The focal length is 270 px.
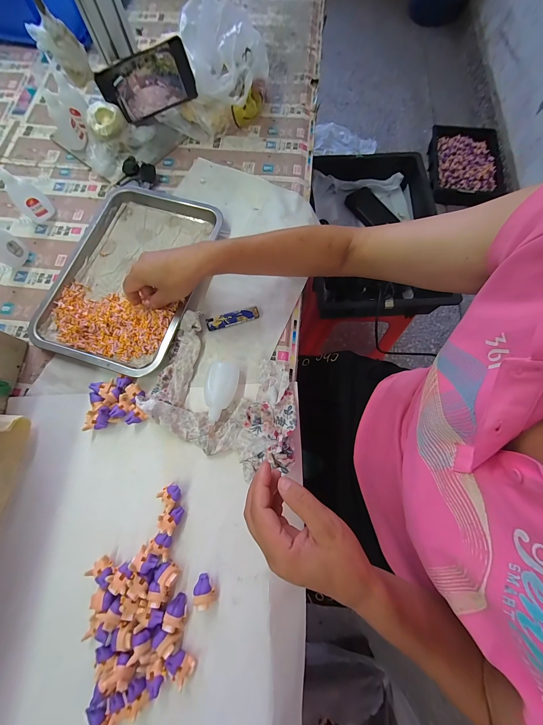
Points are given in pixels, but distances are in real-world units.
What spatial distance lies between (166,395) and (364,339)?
0.94 metres

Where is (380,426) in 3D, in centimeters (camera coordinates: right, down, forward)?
(15.3, 9.0, 37.7)

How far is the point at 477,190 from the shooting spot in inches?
48.71

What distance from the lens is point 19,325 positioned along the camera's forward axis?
41.5 cm

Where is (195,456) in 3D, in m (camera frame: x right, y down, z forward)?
(-0.101, 0.125, 0.356)

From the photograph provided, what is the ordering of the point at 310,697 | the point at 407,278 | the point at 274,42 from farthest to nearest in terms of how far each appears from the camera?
the point at 310,697, the point at 274,42, the point at 407,278

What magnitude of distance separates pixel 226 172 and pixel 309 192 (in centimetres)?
15.9

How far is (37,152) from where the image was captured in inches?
20.31

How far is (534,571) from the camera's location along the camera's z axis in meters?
0.17

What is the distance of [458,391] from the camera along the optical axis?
239 millimetres

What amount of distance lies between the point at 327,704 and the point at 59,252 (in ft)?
3.90

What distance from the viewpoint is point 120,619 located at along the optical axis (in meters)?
0.29

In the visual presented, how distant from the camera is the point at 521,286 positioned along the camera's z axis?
0.20 meters

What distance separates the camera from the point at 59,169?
0.51 metres

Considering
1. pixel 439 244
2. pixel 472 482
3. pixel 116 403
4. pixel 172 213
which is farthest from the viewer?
pixel 172 213

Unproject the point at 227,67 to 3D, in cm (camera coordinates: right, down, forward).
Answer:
(-7.3, -48.8, 44.3)

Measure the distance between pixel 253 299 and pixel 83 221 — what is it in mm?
342

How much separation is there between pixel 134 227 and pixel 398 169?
67.4 centimetres

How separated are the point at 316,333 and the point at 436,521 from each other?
3.123ft

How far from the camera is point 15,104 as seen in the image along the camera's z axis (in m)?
0.55

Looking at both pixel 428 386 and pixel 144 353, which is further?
pixel 144 353

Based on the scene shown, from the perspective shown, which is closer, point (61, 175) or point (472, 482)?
point (472, 482)

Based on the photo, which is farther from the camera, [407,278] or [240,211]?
[240,211]
